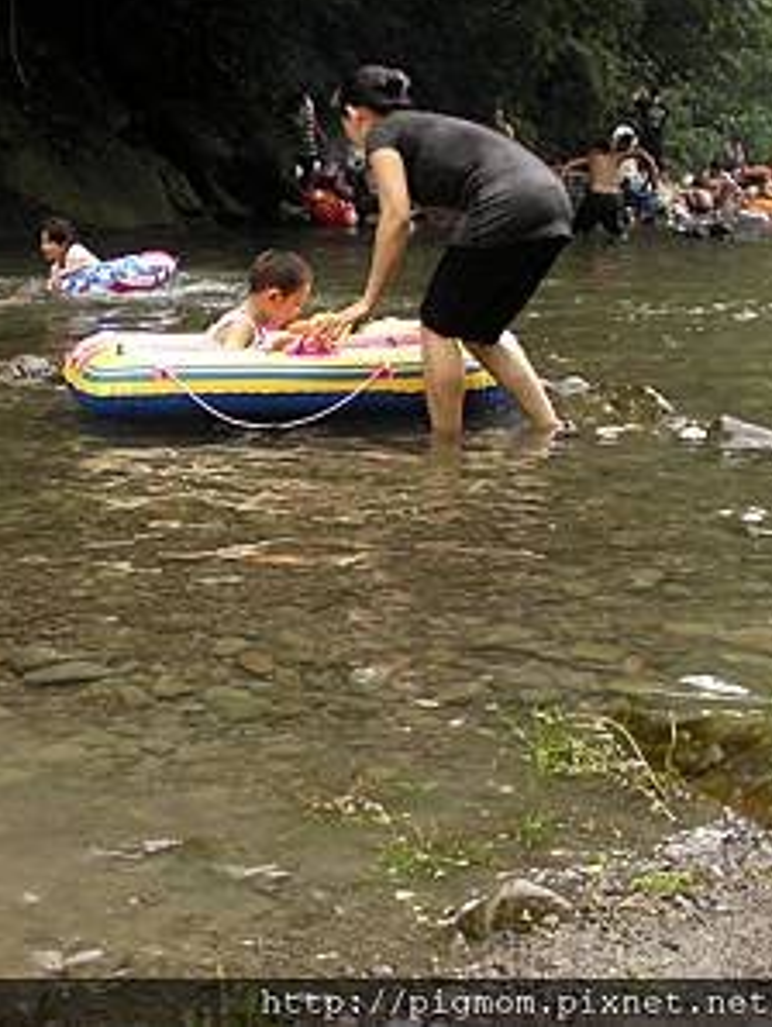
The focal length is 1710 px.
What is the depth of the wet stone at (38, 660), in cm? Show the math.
Endpoints: (12, 669), (64, 653)
Physical size ≈ 13.8 cm
Size in pixels = √((64 - 12)² + (669 - 653)²) = 54 px
Distance from the camera = focal length × physical size / size in pixels = 1710 × 13.8 / 54 = 437.0 cm
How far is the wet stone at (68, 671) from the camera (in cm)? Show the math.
Endpoints: (21, 679), (115, 668)
Physical size ≈ 23.2 cm
Size in pixels = √((115 - 21)² + (679 - 668)²) = 95 px
Distance from the camera = focal length × physical size / size in pixels = 1710 × 23.2 / 95 = 417.6 cm
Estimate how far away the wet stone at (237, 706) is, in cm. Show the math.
Endpoints: (204, 693), (267, 710)
Physical size ≈ 15.0 cm
Size in pixels = √((267 - 204)² + (710 - 693)²) = 65 px
Distance from the camera = focal length × physical size / size in pixels = 1710 × 15.0 / 65 = 394.6 cm
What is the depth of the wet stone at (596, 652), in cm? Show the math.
Endpoints: (574, 639), (626, 665)
Physical size ≈ 14.3 cm
Size in pixels = √((626 - 574)² + (665 - 639)²) = 58 px
Distance from the camera = focal length × physical size / size in pixels = 1710 × 14.3 / 58 = 421.6 cm
